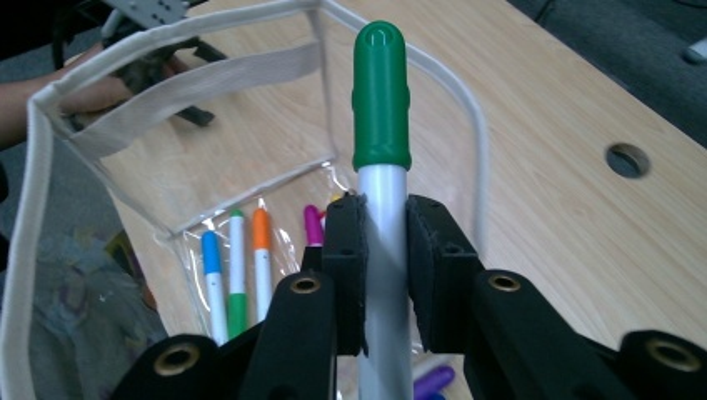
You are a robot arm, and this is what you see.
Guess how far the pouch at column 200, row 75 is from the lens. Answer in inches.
It's about 10.9 inches away.
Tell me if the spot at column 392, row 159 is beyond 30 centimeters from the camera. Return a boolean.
false
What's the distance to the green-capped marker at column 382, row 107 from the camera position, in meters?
0.126 meters, roughly.
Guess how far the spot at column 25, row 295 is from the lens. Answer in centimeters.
Maybe 16.1 centimeters.
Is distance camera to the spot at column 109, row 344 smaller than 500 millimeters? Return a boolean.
true
